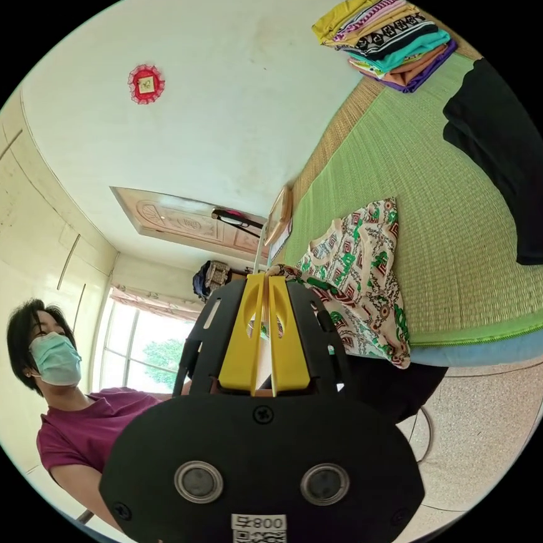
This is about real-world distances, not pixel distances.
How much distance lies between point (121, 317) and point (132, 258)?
1303mm

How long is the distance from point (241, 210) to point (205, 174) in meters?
0.502

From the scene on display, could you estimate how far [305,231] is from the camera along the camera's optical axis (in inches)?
35.18

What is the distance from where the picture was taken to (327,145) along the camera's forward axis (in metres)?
0.787

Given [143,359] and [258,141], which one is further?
[143,359]

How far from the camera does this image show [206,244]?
8.129 ft

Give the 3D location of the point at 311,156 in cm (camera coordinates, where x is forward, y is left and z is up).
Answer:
(99.4, -26.2, 74.7)

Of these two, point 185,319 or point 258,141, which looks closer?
point 258,141

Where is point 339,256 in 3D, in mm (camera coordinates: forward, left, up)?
(538, -217, 48)

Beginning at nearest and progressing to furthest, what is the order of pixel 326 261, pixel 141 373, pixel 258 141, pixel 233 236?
pixel 326 261 < pixel 258 141 < pixel 233 236 < pixel 141 373

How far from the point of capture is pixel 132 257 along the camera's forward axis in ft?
9.752

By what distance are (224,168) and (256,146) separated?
33.2cm

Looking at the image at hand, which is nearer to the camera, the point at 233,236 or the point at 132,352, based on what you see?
the point at 233,236

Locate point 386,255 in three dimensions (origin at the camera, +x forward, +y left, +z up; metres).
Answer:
(0.342, -0.256, 0.038)

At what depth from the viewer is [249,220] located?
5.585ft

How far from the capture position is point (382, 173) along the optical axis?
15.96 inches

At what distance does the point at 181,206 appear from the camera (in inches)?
66.06

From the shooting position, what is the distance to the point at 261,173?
1.218 meters

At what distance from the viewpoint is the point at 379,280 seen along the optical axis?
1.134ft

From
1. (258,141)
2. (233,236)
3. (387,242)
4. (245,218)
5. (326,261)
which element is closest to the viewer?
(387,242)

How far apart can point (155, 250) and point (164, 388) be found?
2798 millimetres

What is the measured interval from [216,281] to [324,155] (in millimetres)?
2279

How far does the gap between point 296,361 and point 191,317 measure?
135.57 inches
